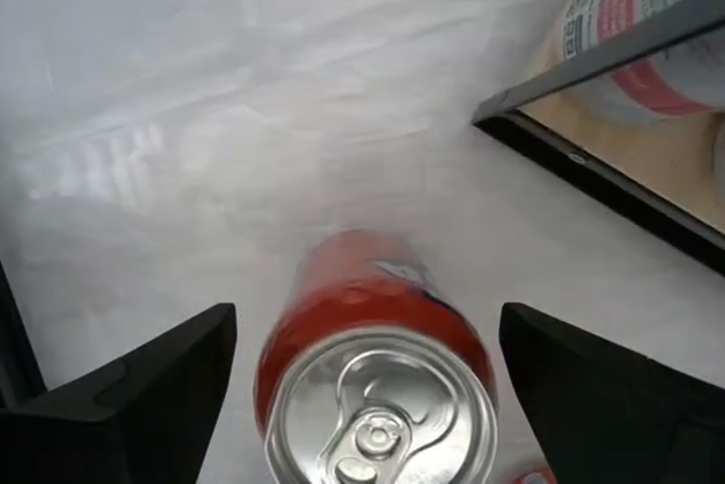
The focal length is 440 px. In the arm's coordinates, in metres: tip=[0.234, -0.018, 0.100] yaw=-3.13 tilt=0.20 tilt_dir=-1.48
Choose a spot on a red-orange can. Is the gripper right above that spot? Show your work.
Red-orange can: pixel (376, 381)
Spot straight below the gripper: (364, 320)
Error right in the picture: about 0.002 m
Error up in the picture: about -0.007 m
Picture right, in the arm's axes = (cos(yaw), sin(yaw)) = (cos(-3.13), sin(-3.13)) = (-1.000, -0.012)
Picture up, in the arm's axes = (-sin(yaw), cos(yaw)) = (0.012, -1.000)
Move = error right * picture right + error up * picture up = 0.002 * (-1.000, -0.012) + (-0.007) * (0.012, -1.000) = (-0.002, 0.007) m
Goal = tip + move = (0.234, -0.018) + (-0.002, 0.007) = (0.232, -0.011) m
Length of the move = sqrt((-0.002)^2 + 0.007^2) = 0.007 m
Lined up (within 0.02 m)? 0.007 < 0.02, so yes
